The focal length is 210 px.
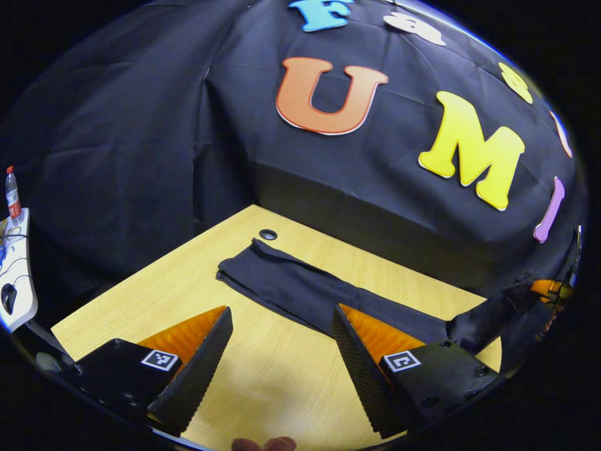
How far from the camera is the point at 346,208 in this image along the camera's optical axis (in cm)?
56.7

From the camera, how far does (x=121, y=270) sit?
2.015ft

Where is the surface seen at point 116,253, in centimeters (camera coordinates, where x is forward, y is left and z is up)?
(57.8, 74.6, -12.5)

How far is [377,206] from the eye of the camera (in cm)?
52.5

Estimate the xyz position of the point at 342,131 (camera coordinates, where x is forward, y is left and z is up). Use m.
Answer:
(0.480, -0.114, 0.278)

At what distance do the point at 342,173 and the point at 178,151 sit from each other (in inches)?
21.88

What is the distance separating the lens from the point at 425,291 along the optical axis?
1.729ft

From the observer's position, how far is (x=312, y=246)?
60.7 centimetres

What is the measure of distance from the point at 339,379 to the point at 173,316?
1.068 ft

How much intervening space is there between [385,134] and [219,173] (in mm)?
555

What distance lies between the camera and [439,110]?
0.36 metres

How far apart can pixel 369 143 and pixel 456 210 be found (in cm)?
32.1

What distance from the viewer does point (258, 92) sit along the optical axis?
0.50 meters

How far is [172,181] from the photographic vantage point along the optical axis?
62.3 centimetres

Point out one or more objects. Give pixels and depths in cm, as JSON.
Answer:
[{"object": "table", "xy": [168, 296], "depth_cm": 33.8}, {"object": "jeans", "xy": [321, 296], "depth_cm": 40.2}]

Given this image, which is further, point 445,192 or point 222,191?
point 222,191
